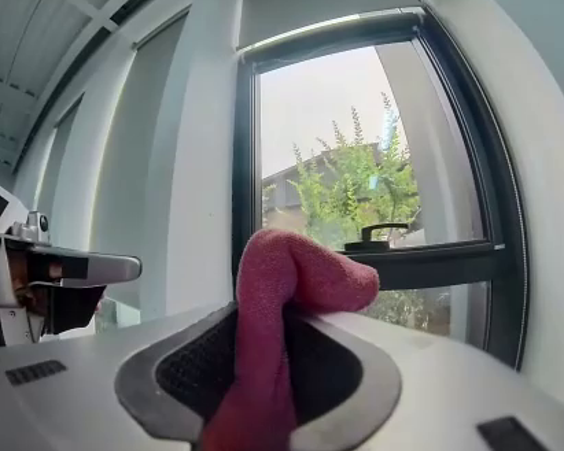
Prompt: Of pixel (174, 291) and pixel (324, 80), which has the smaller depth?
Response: pixel (174, 291)

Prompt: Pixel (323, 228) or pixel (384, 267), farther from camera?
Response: pixel (323, 228)

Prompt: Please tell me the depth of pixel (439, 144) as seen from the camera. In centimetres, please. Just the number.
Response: 56.5

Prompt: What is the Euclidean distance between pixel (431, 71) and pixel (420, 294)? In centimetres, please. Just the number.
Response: 71.6

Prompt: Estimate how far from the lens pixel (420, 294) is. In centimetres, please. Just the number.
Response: 55.6

